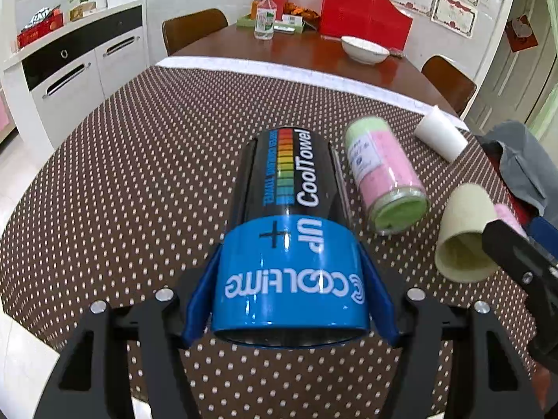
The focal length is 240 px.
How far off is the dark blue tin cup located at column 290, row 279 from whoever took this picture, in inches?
3.0 in
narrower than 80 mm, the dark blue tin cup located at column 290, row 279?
Yes
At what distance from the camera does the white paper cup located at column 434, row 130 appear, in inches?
12.4 in
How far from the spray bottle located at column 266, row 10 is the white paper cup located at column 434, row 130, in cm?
58.3 cm
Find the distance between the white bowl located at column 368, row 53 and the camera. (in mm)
572 mm
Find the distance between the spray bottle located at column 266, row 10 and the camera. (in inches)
23.2 in
